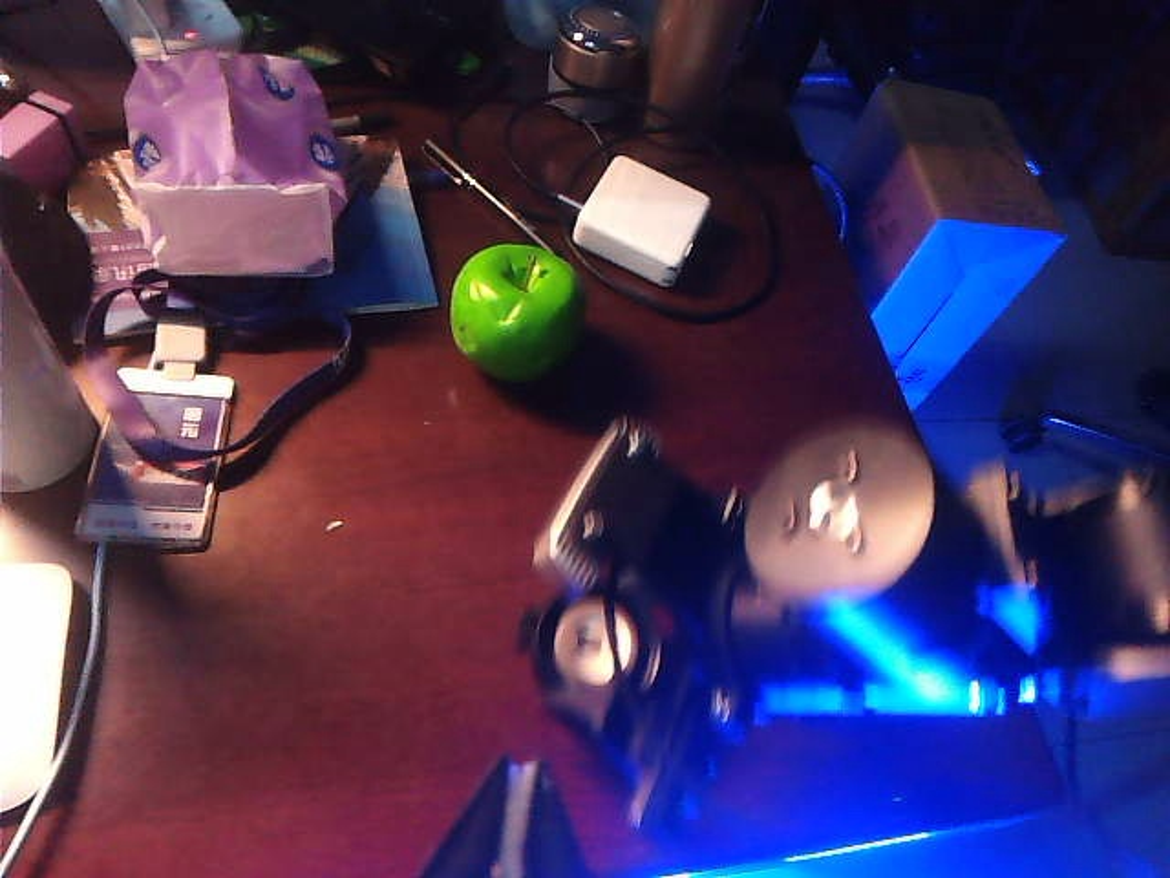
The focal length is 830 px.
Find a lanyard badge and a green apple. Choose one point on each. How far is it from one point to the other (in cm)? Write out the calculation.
Lanyard badge: pixel (156, 460), depth ≈ 44.0 cm
Green apple: pixel (516, 311), depth ≈ 46.4 cm
Offset in the image plane ≈ 20.5 cm
Depth offset = 46.4 − 44.0 = 2.4 cm
Total distance = √(offset in the image plane² + depth offset²) = √(20.5² + 2.4²) = 20.6 cm
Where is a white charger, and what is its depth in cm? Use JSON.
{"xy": [640, 218], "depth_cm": 57.6}
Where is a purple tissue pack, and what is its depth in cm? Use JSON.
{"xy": [229, 165], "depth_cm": 44.2}
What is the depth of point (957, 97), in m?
0.735
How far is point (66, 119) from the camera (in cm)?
51.3
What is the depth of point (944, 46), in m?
2.089
